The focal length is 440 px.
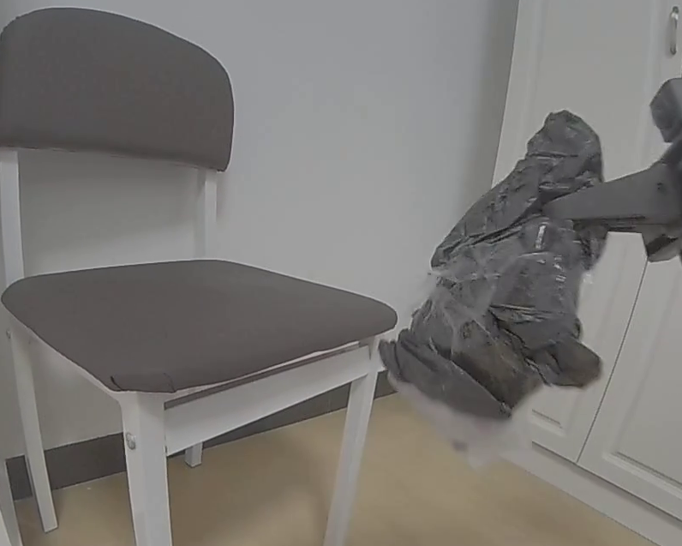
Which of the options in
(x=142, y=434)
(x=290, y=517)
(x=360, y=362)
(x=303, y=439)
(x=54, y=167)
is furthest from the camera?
(x=303, y=439)

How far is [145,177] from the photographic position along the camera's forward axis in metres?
0.723

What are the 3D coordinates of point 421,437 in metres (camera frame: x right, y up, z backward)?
(0.219, -0.429, -1.115)

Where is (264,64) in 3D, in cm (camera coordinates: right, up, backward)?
(-14.0, 40.4, -83.6)

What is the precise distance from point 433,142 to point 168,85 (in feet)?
2.539

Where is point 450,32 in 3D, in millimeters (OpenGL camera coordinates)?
(297, 666, -1176)

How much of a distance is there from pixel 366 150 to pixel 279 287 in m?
0.594

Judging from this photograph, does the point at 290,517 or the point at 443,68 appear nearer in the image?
the point at 290,517

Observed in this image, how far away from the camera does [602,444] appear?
0.875 metres

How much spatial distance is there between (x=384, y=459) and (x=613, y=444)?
533 millimetres

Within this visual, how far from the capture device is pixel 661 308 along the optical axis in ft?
2.647

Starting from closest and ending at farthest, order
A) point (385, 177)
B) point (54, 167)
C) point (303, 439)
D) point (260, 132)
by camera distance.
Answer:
point (54, 167), point (260, 132), point (303, 439), point (385, 177)

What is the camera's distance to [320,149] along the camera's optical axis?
973 mm

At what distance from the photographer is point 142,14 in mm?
658

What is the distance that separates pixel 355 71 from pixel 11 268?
2.628 ft

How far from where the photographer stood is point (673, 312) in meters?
0.788

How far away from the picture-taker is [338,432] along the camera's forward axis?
1078 mm

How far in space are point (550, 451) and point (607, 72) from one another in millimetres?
877

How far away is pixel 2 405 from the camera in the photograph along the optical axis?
59.3 cm

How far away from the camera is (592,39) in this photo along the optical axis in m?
0.903

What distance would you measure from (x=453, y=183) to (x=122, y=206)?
0.950m

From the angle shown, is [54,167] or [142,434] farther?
[54,167]
